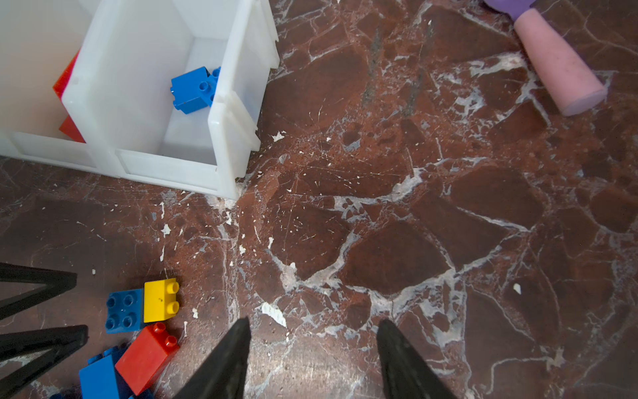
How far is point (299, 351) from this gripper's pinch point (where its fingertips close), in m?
0.12

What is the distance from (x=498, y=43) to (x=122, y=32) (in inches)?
13.66

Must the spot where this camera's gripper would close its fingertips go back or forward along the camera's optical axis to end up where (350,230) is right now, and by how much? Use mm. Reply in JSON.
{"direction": "forward", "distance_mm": 111}

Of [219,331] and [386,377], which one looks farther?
[219,331]

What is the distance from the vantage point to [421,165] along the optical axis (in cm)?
21.0

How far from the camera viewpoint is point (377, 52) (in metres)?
0.24

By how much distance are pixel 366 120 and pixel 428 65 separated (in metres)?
0.08

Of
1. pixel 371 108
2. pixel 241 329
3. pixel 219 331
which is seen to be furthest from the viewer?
pixel 371 108

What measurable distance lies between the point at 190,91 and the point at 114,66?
0.06m

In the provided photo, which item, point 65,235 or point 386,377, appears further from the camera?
point 65,235

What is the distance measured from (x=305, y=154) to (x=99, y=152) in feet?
0.59

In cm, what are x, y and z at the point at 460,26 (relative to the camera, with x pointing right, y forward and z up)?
(15.5, 23.3, 16.8)

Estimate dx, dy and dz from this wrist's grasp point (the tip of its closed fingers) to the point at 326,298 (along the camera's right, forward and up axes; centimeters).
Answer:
(1.2, 10.2, -3.0)

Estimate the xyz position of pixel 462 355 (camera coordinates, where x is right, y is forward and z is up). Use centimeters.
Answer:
(11.9, 17.8, -11.5)

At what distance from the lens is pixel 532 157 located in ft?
0.66

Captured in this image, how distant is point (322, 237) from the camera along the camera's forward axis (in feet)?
0.68

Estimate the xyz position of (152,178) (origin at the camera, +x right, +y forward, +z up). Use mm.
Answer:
(-143, 201, 18)

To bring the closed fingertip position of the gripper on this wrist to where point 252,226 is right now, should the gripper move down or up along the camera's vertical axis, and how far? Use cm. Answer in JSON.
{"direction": "up", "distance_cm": 2.7}

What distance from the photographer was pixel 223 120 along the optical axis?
15.4 cm

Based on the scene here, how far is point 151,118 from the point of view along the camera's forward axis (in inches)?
8.82

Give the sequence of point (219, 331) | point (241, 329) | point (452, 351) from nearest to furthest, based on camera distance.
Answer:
point (241, 329), point (452, 351), point (219, 331)

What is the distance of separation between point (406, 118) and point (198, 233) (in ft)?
0.76

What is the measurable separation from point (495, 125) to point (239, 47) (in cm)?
23.3

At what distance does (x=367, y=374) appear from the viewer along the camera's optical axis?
182 millimetres

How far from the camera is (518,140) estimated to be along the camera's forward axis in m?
0.20

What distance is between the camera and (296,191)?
21.9 centimetres

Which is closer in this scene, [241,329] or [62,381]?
[241,329]
